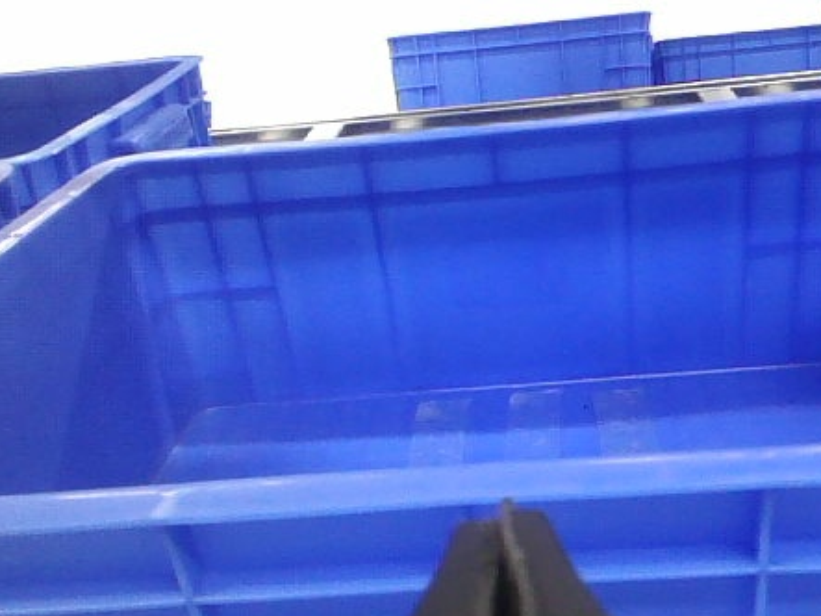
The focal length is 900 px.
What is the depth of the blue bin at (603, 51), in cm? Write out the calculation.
Actual size ≈ 40.2 cm
Edges: (394, 74), (651, 48)
Apparent size = sqrt((651 - 394)^2 + (74 - 48)^2) = 258 px
Depth = focal length * actual size / apparent size = 900 * 40.2 / 258 = 140.2 cm
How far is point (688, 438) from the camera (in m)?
0.482
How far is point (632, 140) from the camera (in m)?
0.474
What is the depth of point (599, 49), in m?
1.417
